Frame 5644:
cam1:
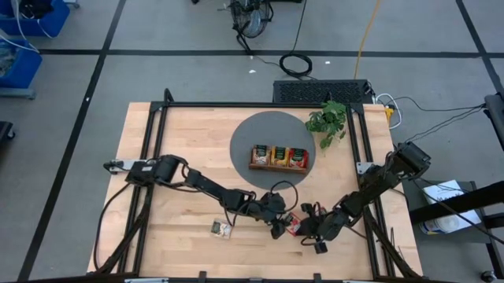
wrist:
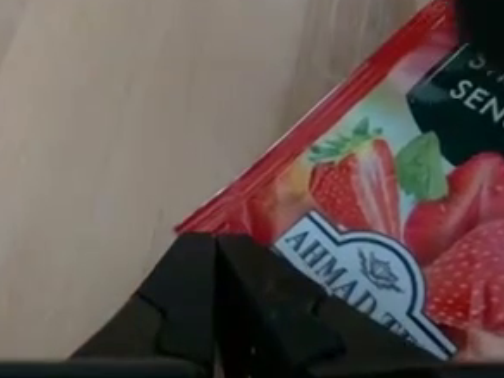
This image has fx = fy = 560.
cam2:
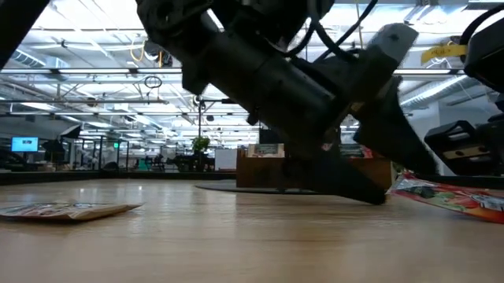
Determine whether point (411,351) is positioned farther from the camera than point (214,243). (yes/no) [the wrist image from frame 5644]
no
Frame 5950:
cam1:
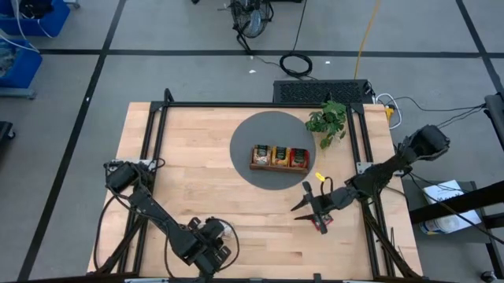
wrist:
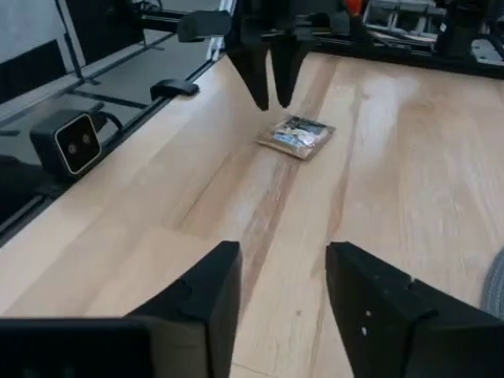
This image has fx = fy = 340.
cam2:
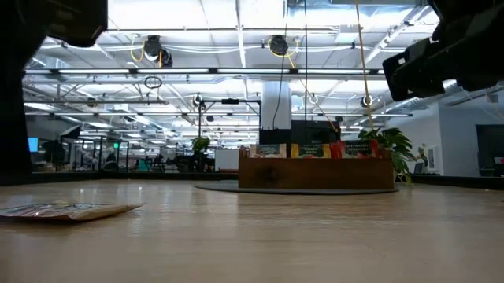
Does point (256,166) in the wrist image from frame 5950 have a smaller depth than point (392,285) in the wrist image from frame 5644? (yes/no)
no
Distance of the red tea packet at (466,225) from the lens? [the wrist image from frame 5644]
about 10.9 centimeters
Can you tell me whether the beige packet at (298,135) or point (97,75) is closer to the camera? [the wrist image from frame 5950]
the beige packet at (298,135)
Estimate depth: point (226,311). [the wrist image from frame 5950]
about 7.6 centimeters
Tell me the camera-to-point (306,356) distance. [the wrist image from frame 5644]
about 6.5 centimeters
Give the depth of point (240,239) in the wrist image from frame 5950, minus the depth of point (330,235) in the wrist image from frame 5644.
14.6 centimeters
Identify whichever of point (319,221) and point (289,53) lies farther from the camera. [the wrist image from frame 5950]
point (289,53)
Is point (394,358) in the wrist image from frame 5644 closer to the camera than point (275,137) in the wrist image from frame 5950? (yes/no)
yes
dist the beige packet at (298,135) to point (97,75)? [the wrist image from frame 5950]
about 240.0 centimeters
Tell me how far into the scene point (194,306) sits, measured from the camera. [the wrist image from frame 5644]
about 7.3 centimeters
